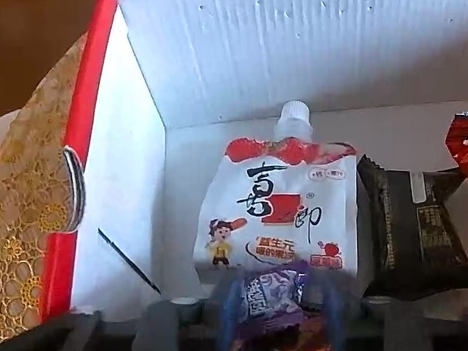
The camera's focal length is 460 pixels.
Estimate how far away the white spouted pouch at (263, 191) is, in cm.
21.0
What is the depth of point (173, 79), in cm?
22.9
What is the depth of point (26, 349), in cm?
7.6
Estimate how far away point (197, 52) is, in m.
0.216
